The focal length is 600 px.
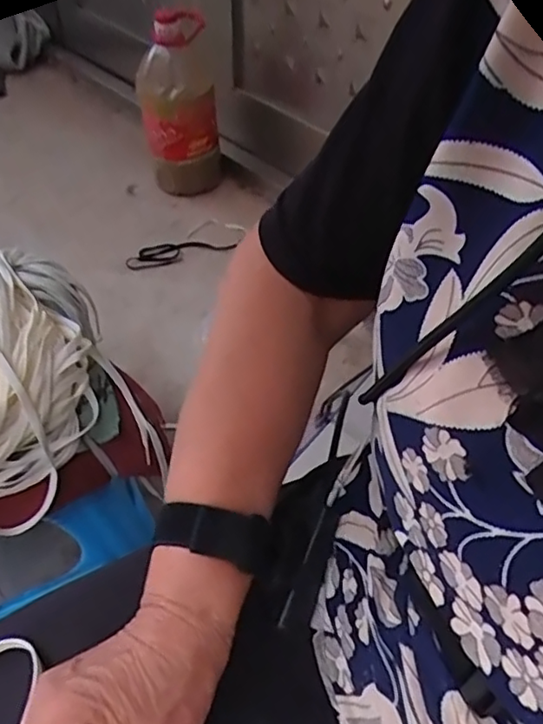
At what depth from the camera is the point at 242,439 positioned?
1.031 ft

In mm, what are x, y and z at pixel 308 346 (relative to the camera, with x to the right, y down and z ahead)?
(21, -9, 347)

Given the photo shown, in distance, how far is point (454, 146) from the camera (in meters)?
0.24

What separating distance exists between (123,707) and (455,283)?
0.733 ft

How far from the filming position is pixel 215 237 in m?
1.31

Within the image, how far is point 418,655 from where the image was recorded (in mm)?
269

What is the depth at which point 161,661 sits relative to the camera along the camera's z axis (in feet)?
0.88

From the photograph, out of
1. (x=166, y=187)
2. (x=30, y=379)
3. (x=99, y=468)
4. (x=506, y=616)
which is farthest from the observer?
(x=166, y=187)

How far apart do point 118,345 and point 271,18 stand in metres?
0.77

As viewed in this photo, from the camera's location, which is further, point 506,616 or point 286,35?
point 286,35

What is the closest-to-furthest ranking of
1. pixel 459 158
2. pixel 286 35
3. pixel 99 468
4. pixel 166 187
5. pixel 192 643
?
pixel 459 158 → pixel 192 643 → pixel 99 468 → pixel 286 35 → pixel 166 187

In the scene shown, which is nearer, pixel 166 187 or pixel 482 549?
pixel 482 549

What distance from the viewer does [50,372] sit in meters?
0.54

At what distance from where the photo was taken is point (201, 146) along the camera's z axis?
4.627 ft

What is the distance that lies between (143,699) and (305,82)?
1230mm

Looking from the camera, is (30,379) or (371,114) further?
(30,379)

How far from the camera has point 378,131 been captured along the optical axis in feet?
0.90

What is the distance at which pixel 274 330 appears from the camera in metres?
0.33

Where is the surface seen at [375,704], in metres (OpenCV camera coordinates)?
(0.049, 0.162, 0.284)

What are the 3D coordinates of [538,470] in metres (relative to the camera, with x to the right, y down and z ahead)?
(0.096, 0.039, 0.215)

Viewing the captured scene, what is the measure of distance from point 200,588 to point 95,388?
13.14 inches

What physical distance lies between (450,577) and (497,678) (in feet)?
0.12

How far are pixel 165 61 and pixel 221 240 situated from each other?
0.38 metres
